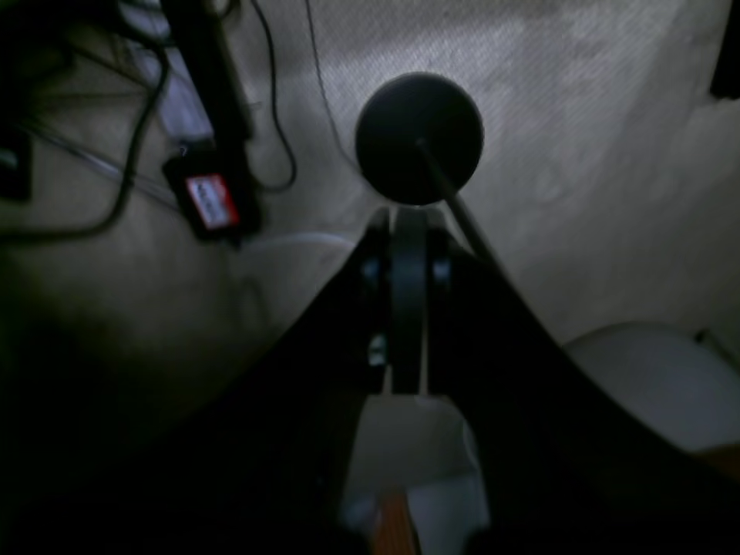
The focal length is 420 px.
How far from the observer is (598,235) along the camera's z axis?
1.130 ft

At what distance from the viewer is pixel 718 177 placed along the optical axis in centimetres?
32.3

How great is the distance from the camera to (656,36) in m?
0.256

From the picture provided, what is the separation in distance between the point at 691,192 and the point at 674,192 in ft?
0.057

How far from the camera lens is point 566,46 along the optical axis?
0.255m

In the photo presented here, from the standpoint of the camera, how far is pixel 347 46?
0.245 meters

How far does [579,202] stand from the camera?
32.3 cm

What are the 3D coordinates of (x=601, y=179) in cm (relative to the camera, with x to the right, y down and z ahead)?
(18.1, -7.7, 31.3)

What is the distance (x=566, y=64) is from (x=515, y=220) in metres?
0.114

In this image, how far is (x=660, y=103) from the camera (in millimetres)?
283

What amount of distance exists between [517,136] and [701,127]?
5.97 inches

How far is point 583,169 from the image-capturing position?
307 millimetres

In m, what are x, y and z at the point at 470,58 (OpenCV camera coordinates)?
(0.062, -0.134, 0.253)

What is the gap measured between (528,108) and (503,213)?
0.261 feet

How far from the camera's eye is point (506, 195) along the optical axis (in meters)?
0.313

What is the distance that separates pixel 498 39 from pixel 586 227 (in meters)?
0.172

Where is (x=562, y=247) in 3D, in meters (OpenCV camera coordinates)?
(0.165, -0.025, 0.347)

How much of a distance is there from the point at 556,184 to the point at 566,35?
0.337ft
